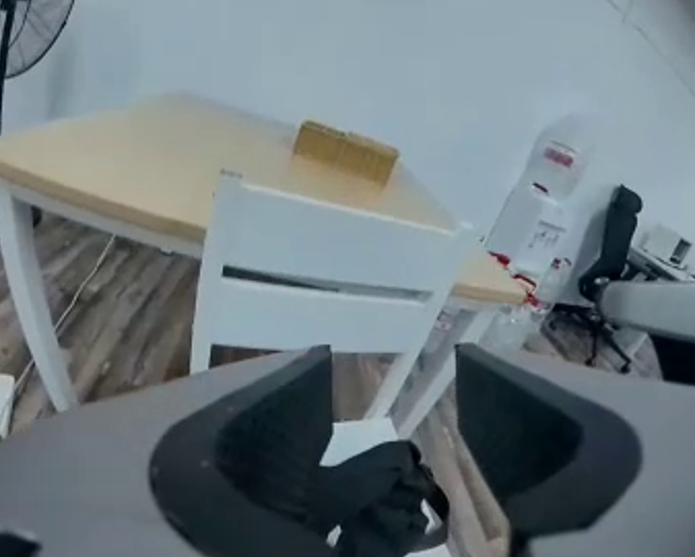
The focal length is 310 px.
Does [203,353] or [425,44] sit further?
[425,44]

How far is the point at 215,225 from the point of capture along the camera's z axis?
34.7 centimetres

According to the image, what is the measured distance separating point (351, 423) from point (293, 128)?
3.524 feet

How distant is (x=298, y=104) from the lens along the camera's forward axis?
4.215ft

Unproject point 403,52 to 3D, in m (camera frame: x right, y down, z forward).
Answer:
(0.238, -1.029, 1.162)

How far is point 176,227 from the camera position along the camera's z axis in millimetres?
417

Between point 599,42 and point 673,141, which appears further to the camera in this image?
point 673,141

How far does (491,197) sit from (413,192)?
0.913m

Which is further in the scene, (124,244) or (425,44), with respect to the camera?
(124,244)

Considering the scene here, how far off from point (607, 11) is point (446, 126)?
1.304 m

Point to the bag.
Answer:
(366, 494)

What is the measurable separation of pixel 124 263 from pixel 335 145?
1169mm

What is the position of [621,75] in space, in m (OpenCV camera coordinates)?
(1.709, -1.164, 1.201)

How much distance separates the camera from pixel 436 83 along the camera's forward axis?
4.104ft

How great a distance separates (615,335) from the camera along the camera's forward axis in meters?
1.846

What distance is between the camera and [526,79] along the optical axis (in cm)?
123.7

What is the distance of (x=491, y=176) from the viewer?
1.547 metres

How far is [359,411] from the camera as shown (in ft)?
3.933
